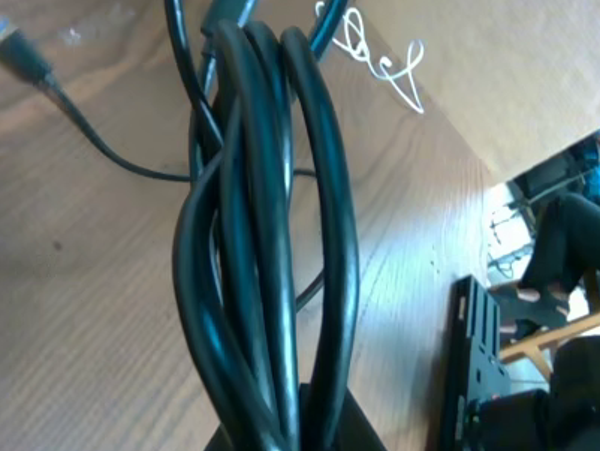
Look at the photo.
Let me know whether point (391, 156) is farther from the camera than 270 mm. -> yes
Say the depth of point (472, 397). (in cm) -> Estimated at 43.7 cm.
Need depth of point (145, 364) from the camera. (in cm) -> Around 26.9 cm.
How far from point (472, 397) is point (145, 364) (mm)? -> Straight line: 305 mm.
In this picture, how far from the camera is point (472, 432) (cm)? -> 40.8 cm from the camera.
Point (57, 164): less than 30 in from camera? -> yes
